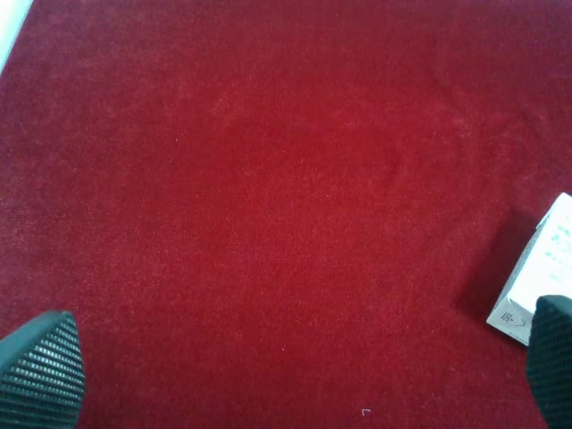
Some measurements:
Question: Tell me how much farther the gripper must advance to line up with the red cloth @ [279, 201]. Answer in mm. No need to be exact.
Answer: Approximately 312 mm

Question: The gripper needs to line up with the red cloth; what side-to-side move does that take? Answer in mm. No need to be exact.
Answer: 8 mm to the left

